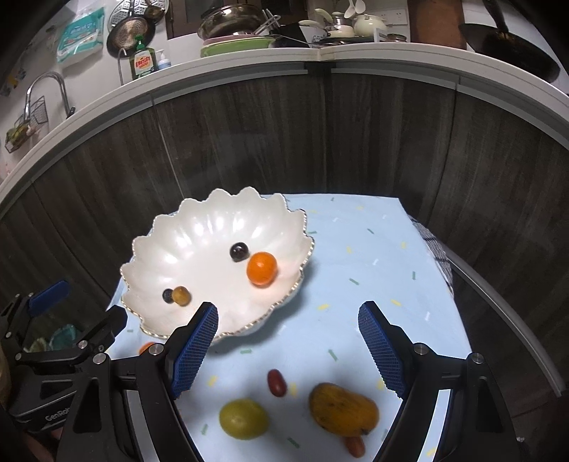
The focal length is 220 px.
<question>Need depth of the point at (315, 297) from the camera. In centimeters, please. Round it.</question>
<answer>roughly 29 centimeters</answer>
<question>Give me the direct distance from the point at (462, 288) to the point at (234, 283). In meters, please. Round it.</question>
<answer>roughly 0.46 meters</answer>
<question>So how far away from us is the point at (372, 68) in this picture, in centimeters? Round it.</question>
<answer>roughly 33 centimeters</answer>
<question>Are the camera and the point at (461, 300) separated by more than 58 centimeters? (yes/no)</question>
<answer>no</answer>
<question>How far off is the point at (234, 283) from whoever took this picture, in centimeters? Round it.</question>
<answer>roughly 31 centimeters</answer>
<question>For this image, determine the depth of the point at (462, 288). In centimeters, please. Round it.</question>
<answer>roughly 36 centimeters</answer>
